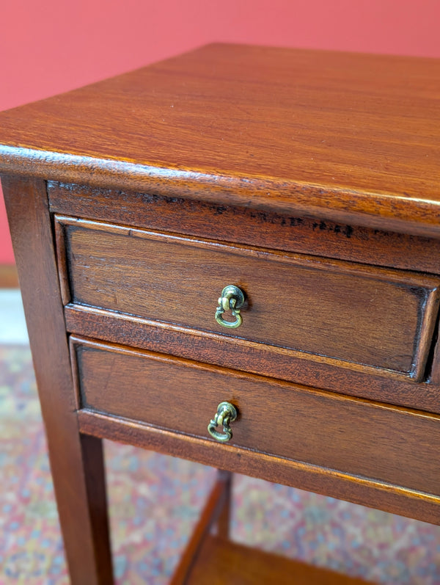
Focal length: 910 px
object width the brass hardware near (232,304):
2.0 cm
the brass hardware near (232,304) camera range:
78.1 cm
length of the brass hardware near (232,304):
3.6 cm
